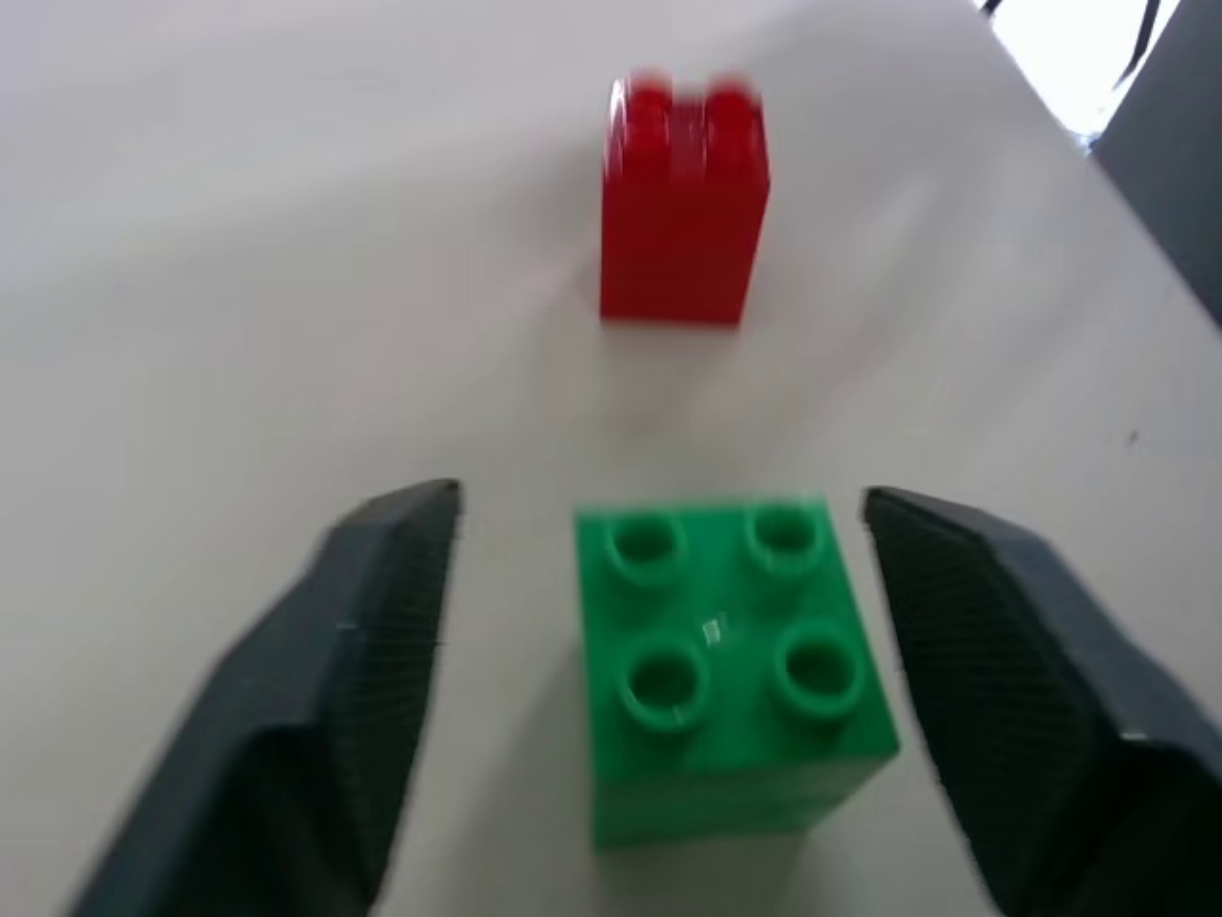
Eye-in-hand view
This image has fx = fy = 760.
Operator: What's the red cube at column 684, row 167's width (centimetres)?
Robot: 3 centimetres.
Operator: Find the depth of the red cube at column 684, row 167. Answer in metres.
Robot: 0.14 metres.
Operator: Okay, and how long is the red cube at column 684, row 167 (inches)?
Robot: 2 inches.
